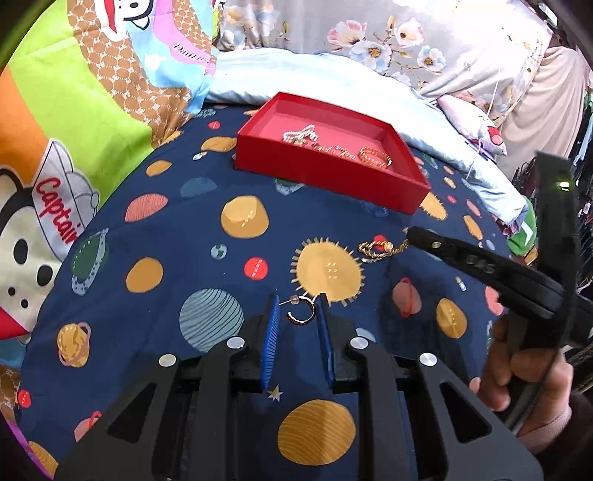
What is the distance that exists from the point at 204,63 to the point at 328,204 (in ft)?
1.564

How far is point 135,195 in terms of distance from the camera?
0.204m

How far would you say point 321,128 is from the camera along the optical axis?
39.6 centimetres

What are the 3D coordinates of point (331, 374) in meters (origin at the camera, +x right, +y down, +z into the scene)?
(0.012, 0.045, 0.067)

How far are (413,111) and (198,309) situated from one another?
0.955 m

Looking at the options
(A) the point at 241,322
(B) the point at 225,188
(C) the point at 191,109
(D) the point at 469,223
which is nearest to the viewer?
(A) the point at 241,322

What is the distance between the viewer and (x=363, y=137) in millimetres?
419

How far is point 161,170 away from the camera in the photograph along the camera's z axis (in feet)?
0.778

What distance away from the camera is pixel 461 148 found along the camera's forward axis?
1.936ft

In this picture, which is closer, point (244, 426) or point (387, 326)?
point (244, 426)

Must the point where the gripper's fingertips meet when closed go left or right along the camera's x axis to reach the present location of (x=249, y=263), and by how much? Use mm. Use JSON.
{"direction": "left", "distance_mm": 39}

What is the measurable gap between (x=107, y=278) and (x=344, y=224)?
23.8 centimetres

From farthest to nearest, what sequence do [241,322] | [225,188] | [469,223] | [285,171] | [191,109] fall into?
[191,109] > [469,223] > [285,171] > [225,188] > [241,322]

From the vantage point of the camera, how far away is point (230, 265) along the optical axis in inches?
7.14

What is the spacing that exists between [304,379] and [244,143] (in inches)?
9.28

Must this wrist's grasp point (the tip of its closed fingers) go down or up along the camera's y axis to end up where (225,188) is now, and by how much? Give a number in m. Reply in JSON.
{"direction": "up", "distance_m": 0.092}

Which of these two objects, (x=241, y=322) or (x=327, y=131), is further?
(x=327, y=131)

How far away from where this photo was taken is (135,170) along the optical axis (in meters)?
0.231

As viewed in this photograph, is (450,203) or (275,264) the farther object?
(450,203)

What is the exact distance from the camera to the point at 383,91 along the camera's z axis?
0.789 m

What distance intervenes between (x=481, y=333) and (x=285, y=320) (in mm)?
232

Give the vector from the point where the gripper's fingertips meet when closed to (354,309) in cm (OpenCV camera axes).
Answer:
(4.9, 2.3, 5.1)

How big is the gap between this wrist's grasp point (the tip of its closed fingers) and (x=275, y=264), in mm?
66

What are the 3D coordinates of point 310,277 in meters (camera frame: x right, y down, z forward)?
(0.012, 0.031, 0.192)

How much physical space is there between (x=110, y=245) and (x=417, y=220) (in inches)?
14.13

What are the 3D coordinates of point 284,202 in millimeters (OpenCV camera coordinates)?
(-13, -41, 240)

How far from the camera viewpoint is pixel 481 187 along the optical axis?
520 millimetres
